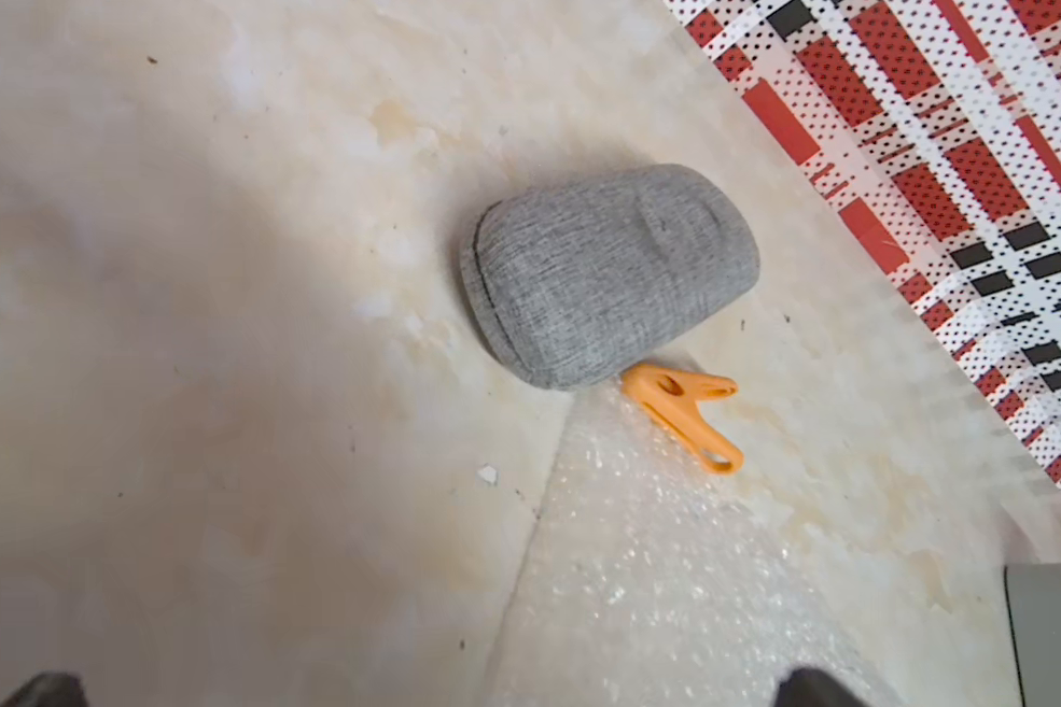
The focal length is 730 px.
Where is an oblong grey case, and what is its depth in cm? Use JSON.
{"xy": [598, 265], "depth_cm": 22.0}
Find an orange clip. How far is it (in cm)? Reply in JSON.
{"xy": [662, 391], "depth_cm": 26.2}
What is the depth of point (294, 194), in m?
0.20
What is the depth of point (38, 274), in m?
0.15
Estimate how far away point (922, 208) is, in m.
0.52
